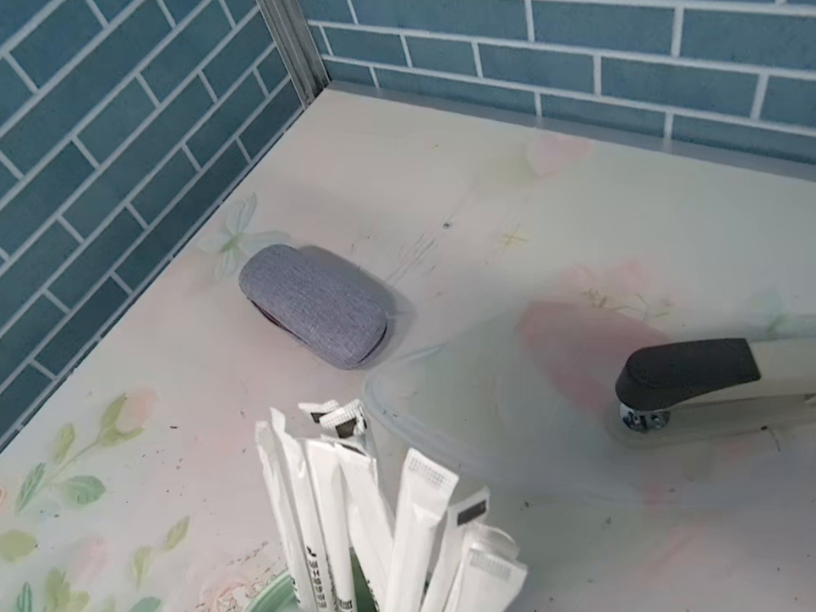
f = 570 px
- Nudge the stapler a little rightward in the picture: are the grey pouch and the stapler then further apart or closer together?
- further apart
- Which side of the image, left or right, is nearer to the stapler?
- right
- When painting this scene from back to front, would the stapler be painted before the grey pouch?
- no
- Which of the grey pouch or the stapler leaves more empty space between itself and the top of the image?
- the stapler
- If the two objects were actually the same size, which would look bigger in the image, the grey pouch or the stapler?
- the stapler
